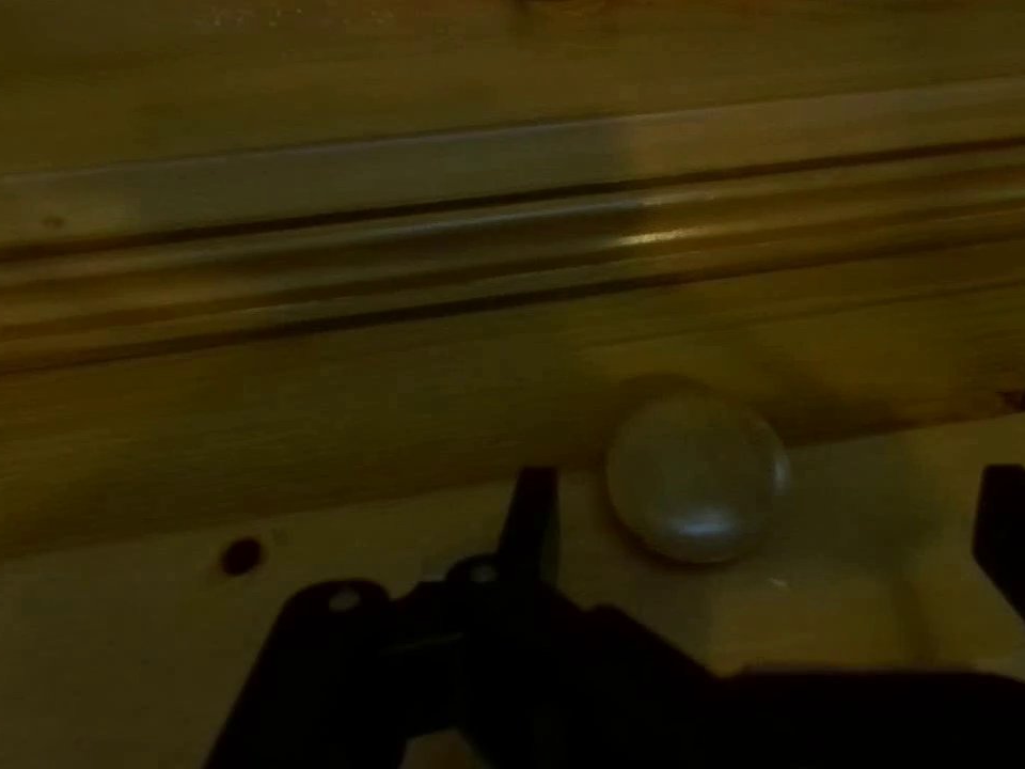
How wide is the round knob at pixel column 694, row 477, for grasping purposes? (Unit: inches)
1.7 inches

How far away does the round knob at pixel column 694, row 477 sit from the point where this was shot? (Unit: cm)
19.0 centimeters

